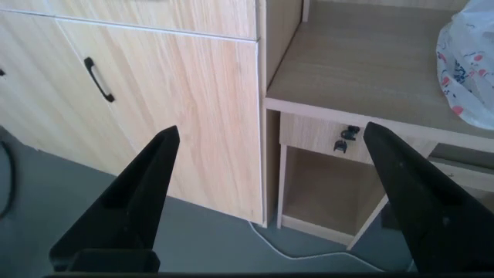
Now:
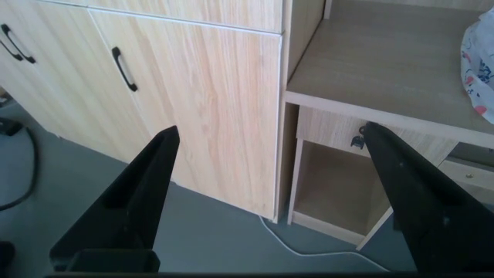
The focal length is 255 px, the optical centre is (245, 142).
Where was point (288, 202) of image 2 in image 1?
[276, 207]
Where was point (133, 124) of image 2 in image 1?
[114, 135]
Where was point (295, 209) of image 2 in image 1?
[284, 213]
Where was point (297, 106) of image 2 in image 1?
[278, 113]
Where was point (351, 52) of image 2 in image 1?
[330, 55]
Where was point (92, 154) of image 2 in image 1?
[73, 166]
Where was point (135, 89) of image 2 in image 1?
[112, 99]
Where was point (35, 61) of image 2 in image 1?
[4, 73]
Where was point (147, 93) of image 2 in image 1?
[125, 104]
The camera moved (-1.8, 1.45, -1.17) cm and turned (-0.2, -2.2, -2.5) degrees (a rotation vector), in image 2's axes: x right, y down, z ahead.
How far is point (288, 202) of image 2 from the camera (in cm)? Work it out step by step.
Match in image 1: (276, 207)
Lens distortion: small
With the camera's turn undone = (276, 207) rotated by (0.2, 2.2, 2.5) degrees = (283, 208)
Shift in y = 208 - 202 = 6 px, too small to triangulate
Depth: about 95.4 cm
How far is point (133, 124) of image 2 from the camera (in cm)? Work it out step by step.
Match in image 1: (114, 135)
Lens distortion: small
With the camera's turn undone = (114, 135) rotated by (0.2, 2.2, 2.5) degrees = (127, 129)
Shift in x = 127 - 133 = -6 px, too small to triangulate
Depth: about 79.3 cm
